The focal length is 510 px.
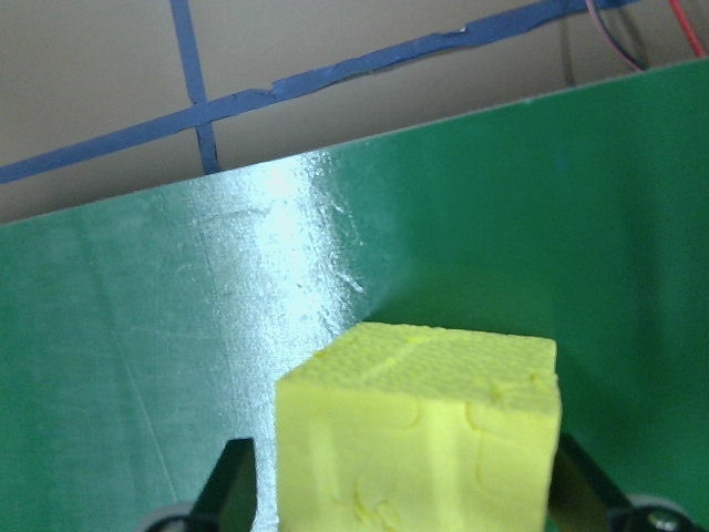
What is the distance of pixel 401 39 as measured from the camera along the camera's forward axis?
0.21 metres

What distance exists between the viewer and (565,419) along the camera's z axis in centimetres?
14.8

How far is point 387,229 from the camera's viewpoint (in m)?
0.16

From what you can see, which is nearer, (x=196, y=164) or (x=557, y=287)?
(x=557, y=287)

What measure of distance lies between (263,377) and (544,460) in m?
0.10

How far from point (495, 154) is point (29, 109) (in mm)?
272

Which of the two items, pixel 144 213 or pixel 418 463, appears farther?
pixel 144 213

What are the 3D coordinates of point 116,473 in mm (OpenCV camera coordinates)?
(-99, 85, 208)

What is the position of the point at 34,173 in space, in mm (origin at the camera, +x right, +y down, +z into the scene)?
(-185, -53, 292)

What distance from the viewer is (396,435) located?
0.11 meters

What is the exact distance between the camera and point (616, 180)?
13.4cm

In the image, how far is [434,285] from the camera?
154 millimetres

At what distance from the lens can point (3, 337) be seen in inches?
8.58

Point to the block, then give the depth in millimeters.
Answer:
[428,437], 109 millimeters

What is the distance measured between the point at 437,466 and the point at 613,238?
7.6 centimetres

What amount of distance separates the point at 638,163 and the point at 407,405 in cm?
8.6

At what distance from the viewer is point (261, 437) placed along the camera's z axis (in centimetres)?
18.3

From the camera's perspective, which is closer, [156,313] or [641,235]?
[641,235]
